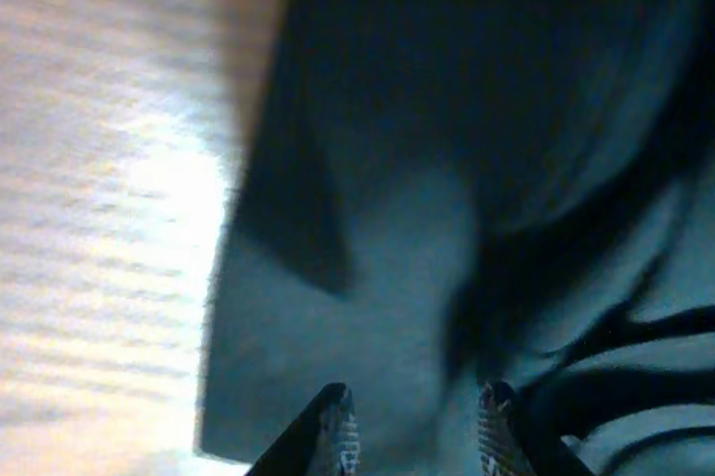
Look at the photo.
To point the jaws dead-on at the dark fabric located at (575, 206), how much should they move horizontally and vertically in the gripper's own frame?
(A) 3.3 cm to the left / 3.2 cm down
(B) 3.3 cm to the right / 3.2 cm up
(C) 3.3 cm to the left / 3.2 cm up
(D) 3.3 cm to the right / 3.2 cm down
B
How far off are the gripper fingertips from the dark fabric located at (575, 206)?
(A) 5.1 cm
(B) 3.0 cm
A
